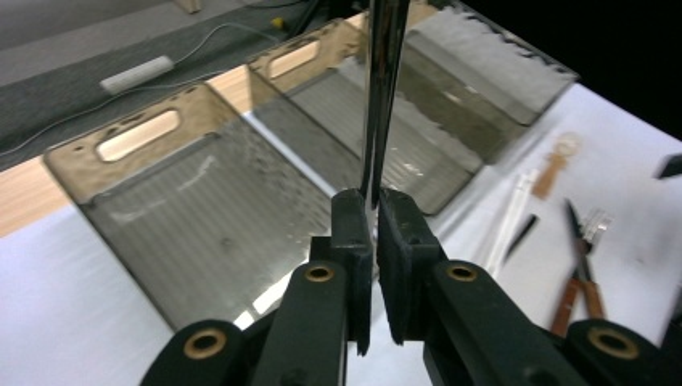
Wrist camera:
Query: Is the surface at [291, 197] nearer than 20cm to the camera or not?
[A] Yes
[B] No
Result: B
Query: camera to the surface at [560, 190] distance pls
[A] 68.1cm
[B] 44.5cm
Result: B
Query: Compare the depth of the surface at [454, 179] and the surface at [103, 238]; which is closer to the camera?
[A] the surface at [454, 179]
[B] the surface at [103, 238]
Result: B
Query: Between the surface at [180, 47] and the surface at [447, 361], which is nearer the lens?
[A] the surface at [447, 361]
[B] the surface at [180, 47]
Result: A
Query: Need depth of the surface at [637, 171] from the camera.
[A] 48.5cm
[B] 79.6cm
Result: A
